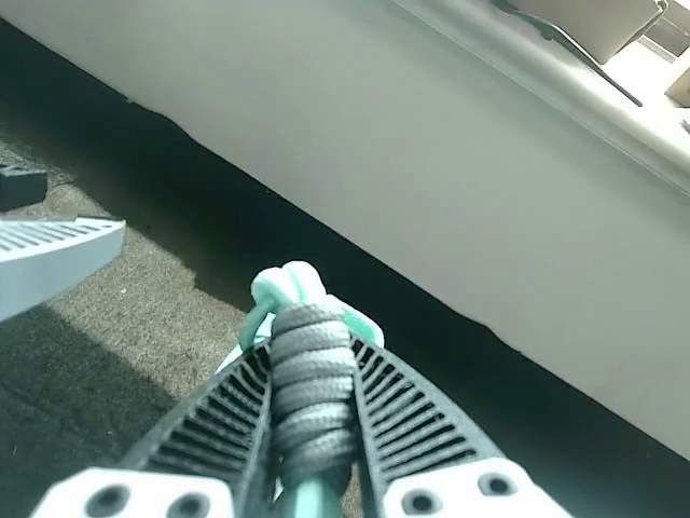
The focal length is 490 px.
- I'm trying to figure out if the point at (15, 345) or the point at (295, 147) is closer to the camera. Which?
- the point at (15, 345)
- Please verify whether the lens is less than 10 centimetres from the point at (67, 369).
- no
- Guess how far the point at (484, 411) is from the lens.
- 47.3 centimetres
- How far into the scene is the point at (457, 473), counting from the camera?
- 7.8 centimetres
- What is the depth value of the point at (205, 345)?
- 41.2 centimetres
